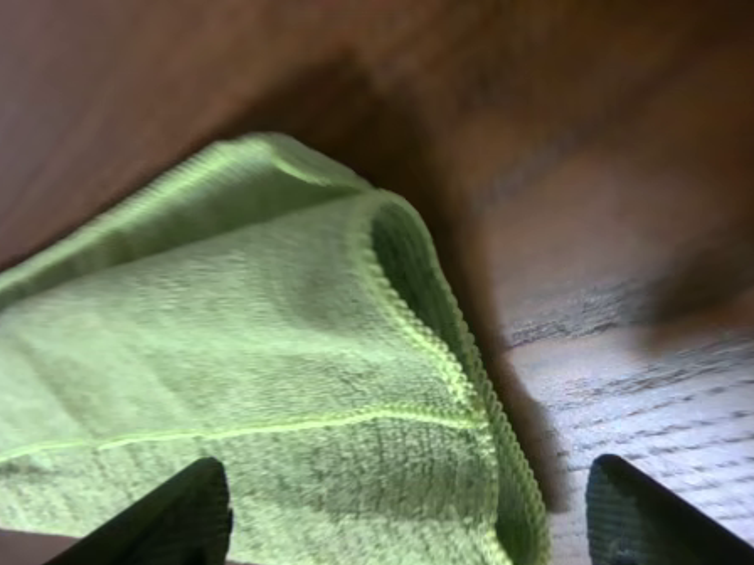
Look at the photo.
- Along the gripper's pointing direction, would the cloth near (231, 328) lie beyond a 60 mm advance?
- nope
- On which side, left or right, of the fingers is the cloth?
- Looks like left.
- Vertical offset of the cloth w.r.t. gripper axis, gripper frame.
- Estimate: 11 mm up.
